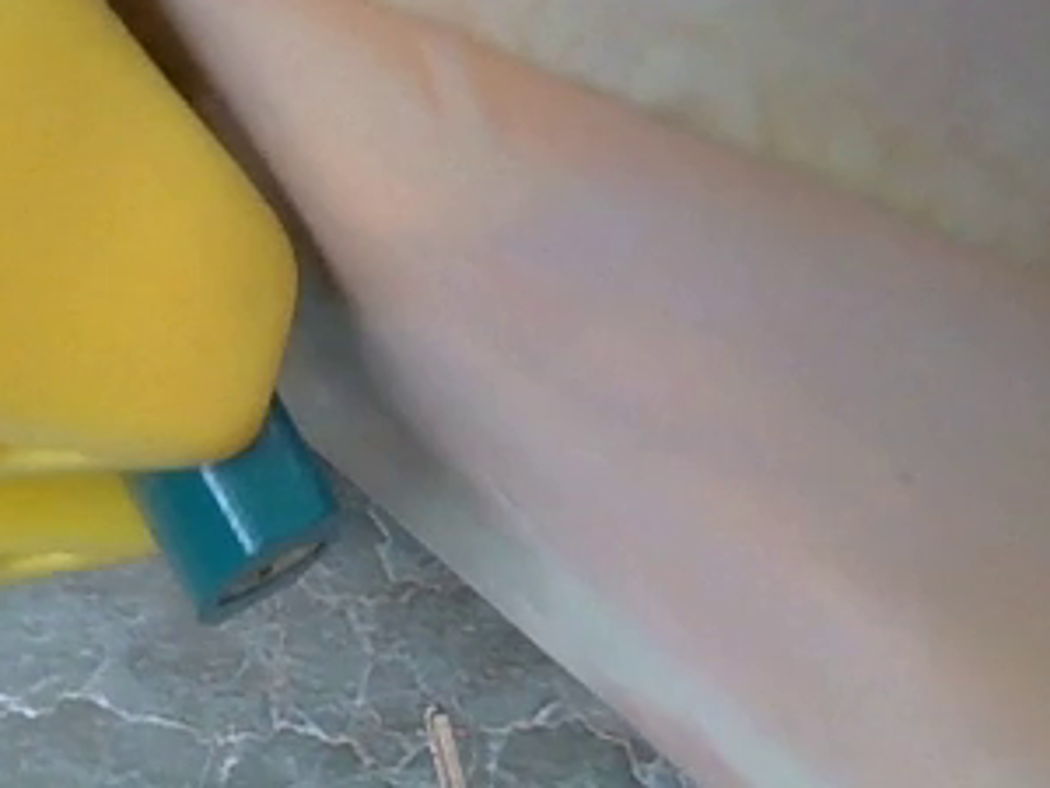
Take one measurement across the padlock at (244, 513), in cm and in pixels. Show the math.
Real size ≈ 1.2 cm
Opposite edges: (167, 553), (323, 473)
Size in pixels = √((323 − 167)² + (553 − 473)²) = 175 px
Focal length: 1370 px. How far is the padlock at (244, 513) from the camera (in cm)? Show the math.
Distance from the camera = focal length × real size ÷ size in pixels = 1370 × 1.2 ÷ 175 = 9.4 cm
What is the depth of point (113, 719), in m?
0.191
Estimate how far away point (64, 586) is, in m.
0.203
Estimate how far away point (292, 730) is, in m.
0.183
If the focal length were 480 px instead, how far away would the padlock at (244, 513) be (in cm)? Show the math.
Distance from the camera = focal length × real size ÷ size in pixels = 480 × 1.2 ÷ 175 = 3.3 cm
